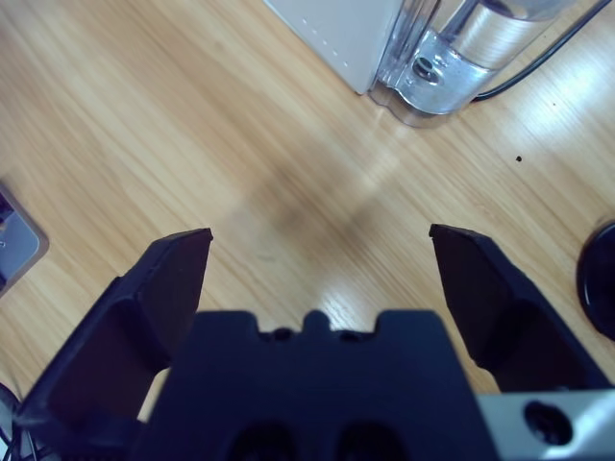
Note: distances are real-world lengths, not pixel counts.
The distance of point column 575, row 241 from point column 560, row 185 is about 5.0 centimeters.
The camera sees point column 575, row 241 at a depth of 24.3 centimeters.
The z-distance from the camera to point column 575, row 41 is 25.3 centimeters.
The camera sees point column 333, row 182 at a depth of 23.7 centimeters.
